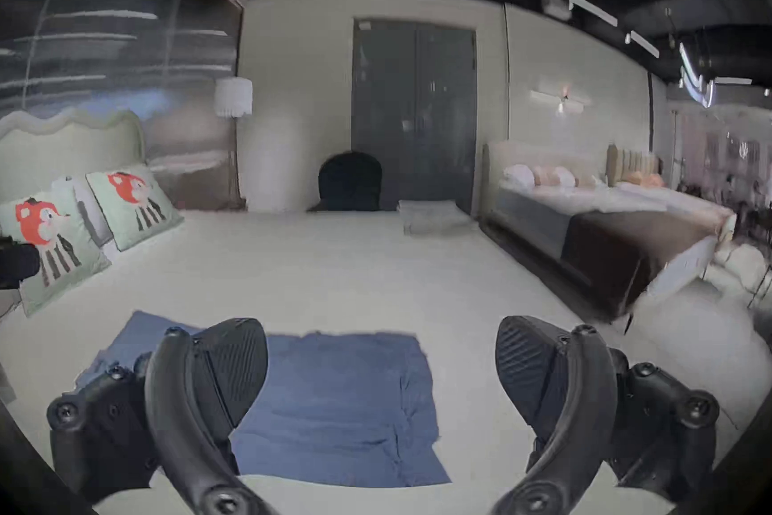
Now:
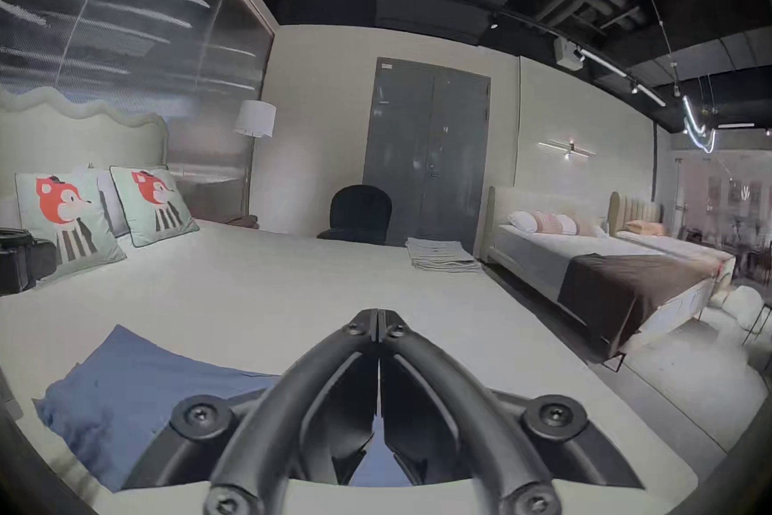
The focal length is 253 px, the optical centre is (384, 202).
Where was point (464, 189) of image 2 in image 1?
[456, 146]
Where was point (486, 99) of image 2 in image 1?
[473, 51]
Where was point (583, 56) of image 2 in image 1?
[571, 3]
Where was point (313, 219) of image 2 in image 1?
[302, 193]
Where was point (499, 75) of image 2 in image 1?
[484, 26]
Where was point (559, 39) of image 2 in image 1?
out of view
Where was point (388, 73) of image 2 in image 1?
[367, 33]
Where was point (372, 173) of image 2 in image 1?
[360, 139]
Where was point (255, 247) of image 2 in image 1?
[243, 232]
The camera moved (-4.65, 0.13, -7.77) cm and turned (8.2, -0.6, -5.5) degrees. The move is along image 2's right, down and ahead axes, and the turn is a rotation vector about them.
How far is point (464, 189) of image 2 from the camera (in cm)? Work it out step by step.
In image 1: (456, 146)
Lens distortion: small
With the camera's turn undone = (456, 146) rotated by (-8.2, 0.6, 5.5) degrees = (461, 190)
Parallax in x = 461 - 464 = -3 px, too small to triangulate
Depth ≈ 291.7 cm
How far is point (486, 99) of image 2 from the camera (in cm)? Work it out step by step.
In image 1: (473, 51)
Lens distortion: too large to triangulate
Depth ≈ 281.8 cm
